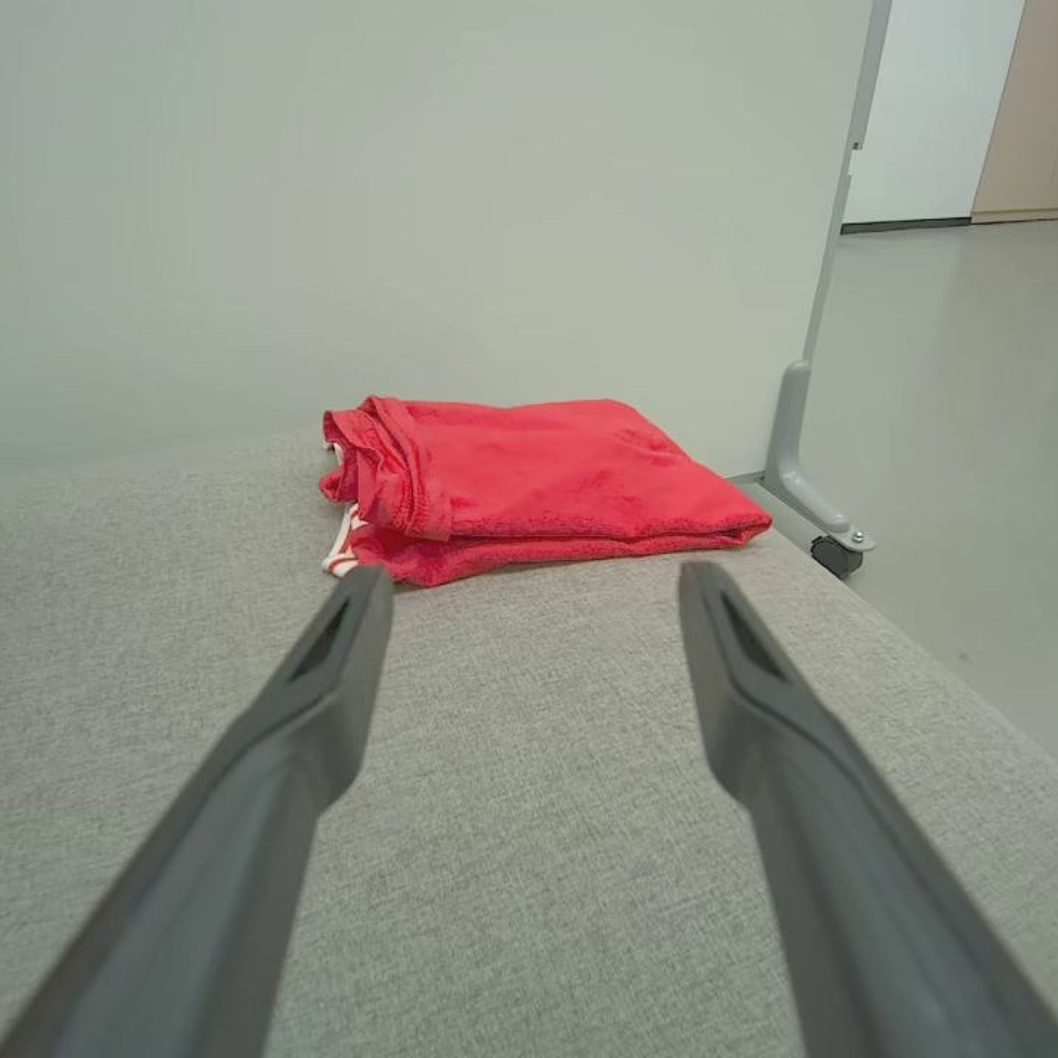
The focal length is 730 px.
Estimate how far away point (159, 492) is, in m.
0.40
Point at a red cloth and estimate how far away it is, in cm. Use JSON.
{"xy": [484, 487], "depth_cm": 34.3}
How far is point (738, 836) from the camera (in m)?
0.22
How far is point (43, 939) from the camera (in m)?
0.19
